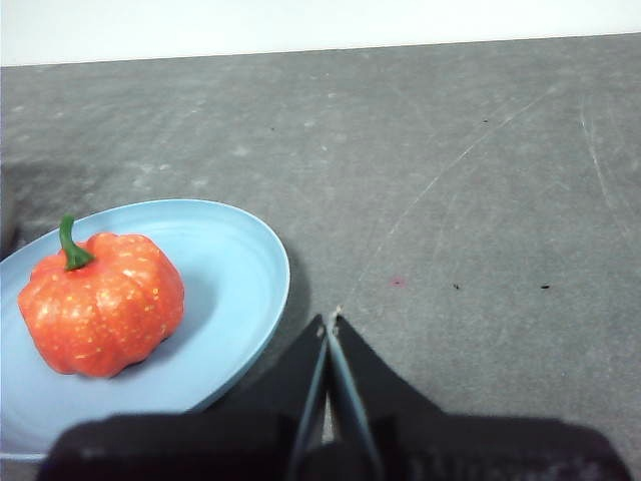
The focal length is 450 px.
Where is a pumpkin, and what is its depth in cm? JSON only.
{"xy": [100, 301], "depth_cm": 22.6}
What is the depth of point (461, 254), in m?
0.312
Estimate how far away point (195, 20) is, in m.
0.723
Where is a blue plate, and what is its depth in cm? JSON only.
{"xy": [235, 301], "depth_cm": 29.0}
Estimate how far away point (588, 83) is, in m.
0.525
